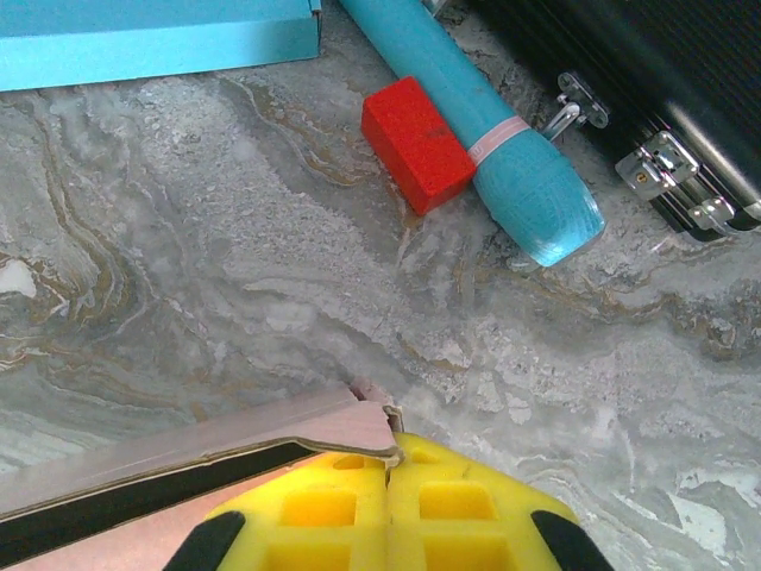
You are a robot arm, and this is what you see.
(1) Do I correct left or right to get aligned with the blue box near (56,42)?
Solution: Left.
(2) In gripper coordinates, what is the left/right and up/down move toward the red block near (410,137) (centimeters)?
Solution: Right by 1.4 cm / up by 4.1 cm.
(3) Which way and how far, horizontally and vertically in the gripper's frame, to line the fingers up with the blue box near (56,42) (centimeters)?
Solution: Left by 15.5 cm / up by 8.3 cm.
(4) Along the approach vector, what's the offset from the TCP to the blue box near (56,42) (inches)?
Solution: 7.0 in.
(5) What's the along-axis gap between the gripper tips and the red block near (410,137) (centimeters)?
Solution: 16.6 cm.
